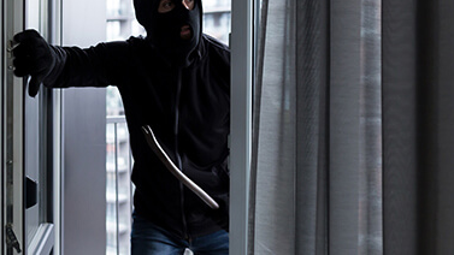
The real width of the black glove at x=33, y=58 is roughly 0.12 metres.
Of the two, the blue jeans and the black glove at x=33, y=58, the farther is the blue jeans.
